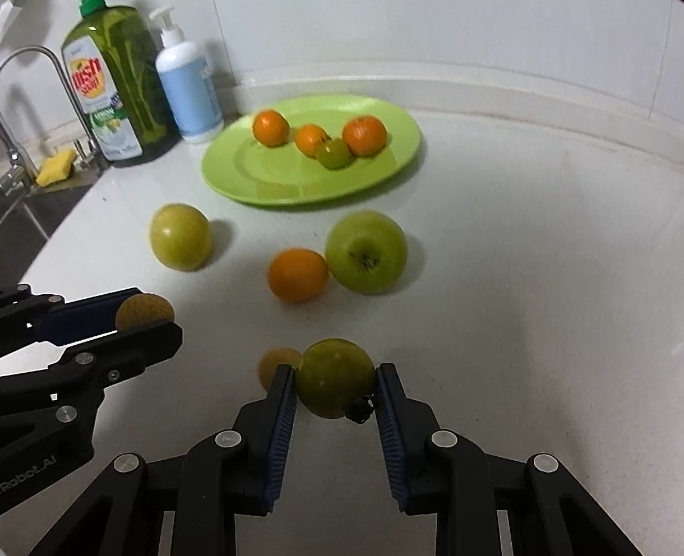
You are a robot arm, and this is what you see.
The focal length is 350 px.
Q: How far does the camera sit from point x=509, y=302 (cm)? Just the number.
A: 20.7
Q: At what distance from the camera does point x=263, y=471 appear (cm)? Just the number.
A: 7.1
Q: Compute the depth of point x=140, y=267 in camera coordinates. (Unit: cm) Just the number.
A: 26.1
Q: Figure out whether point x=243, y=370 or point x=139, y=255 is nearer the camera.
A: point x=243, y=370
